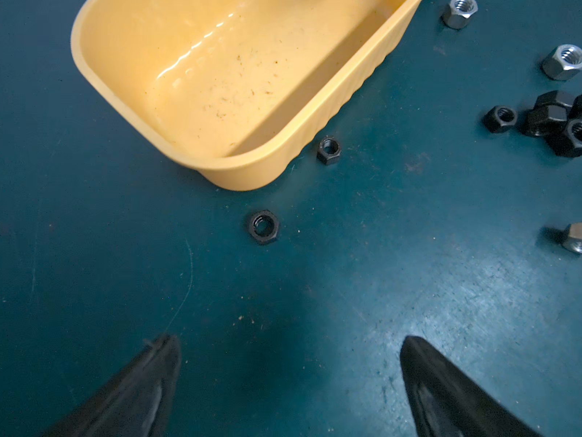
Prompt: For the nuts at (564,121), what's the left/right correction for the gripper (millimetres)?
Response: 198 right

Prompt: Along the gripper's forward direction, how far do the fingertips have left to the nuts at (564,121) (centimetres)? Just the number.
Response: 12.2

